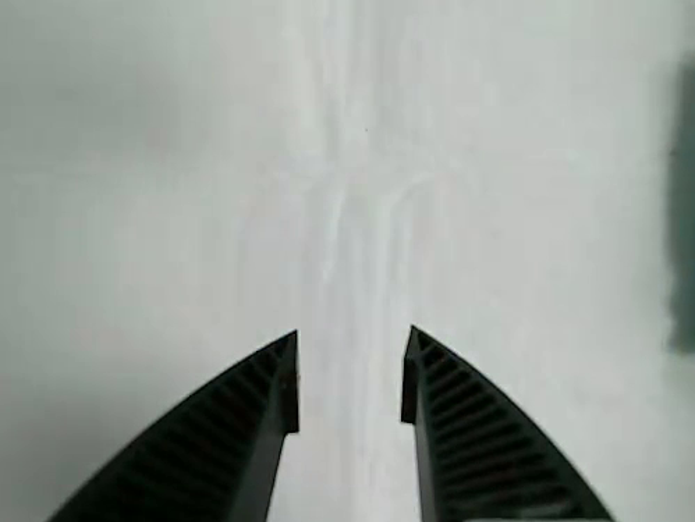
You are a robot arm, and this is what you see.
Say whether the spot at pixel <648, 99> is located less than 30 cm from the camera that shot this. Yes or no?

yes

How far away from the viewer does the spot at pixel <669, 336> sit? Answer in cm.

23.5

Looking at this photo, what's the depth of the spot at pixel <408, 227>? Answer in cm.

23.4

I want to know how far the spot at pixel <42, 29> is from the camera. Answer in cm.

23.4

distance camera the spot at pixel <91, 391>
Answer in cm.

25.7

